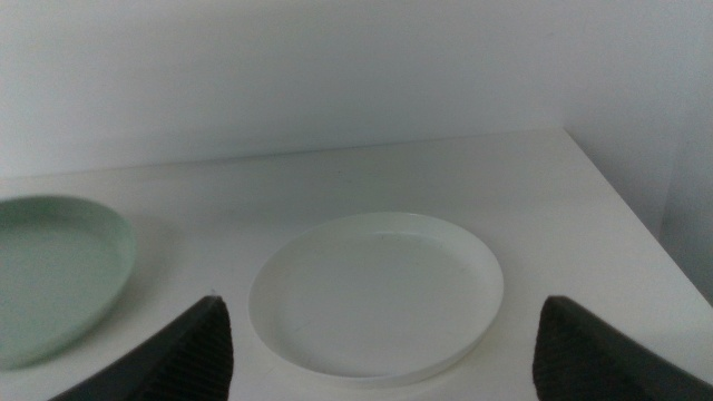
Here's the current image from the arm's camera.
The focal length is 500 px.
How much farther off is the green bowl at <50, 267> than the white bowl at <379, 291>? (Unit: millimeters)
82
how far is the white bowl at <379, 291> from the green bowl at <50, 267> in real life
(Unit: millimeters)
307
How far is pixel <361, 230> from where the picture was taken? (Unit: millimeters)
443
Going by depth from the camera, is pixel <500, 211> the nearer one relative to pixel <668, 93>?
yep
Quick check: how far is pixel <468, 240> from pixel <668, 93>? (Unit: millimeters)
371
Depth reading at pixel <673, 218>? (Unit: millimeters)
640
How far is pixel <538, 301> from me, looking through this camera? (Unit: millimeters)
359
